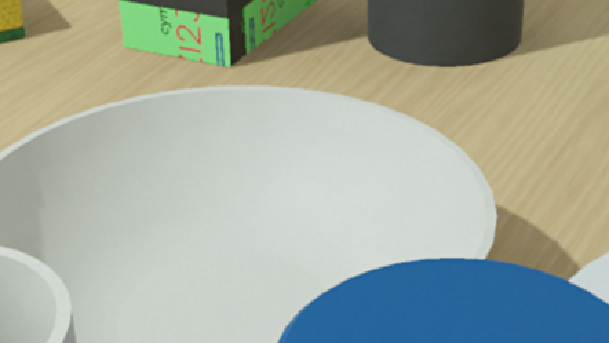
Say the depth of the bowl at column 218, row 226. (in centimeters) Round it.
Answer:
Approx. 45 cm
Say the depth of point column 345, row 256. (in centimeters) Round it.
Answer:
Approx. 43 cm
Say the depth of point column 160, row 123. (in centimeters) Round it.
Answer:
Approx. 45 cm
Say the depth of point column 43, row 216. (in centimeters) Round it.
Answer:
Approx. 42 cm
Say the depth of point column 361, row 168. (in centimeters) Round it.
Answer:
Approx. 44 cm
Say the depth of point column 256, row 109. (in centimeters) Round it.
Answer:
Approx. 46 cm
What's the camera depth reading for point column 503, row 314 (centimeters)? Round it.
Answer:
Approx. 23 cm
Find the distance between point column 182, row 240 and the camera. (in centimeters) Round it.
Answer:
Approx. 44 cm
